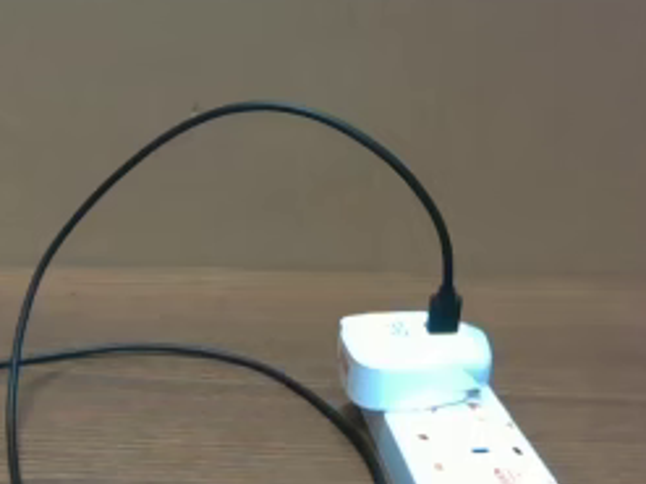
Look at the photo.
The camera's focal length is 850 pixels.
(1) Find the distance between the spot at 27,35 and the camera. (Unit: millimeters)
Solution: 550
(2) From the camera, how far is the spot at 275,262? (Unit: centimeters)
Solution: 63.9
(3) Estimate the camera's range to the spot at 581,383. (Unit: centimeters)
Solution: 52.7
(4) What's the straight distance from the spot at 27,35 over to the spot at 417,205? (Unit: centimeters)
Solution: 29.7
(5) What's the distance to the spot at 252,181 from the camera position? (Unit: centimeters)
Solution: 61.4
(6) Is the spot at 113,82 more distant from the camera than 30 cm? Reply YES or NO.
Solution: YES
